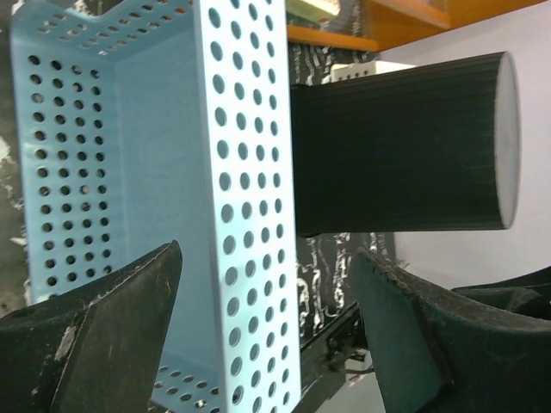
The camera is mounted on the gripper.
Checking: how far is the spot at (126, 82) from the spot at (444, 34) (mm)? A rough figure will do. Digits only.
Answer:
683
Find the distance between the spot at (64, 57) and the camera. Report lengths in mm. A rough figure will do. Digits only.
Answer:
261
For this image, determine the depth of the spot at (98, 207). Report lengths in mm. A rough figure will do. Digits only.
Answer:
284
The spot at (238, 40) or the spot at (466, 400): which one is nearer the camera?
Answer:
spot at (466, 400)
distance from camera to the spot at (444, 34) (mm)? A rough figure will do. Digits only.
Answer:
691
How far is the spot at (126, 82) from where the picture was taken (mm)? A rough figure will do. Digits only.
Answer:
282
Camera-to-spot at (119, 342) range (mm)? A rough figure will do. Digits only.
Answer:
88
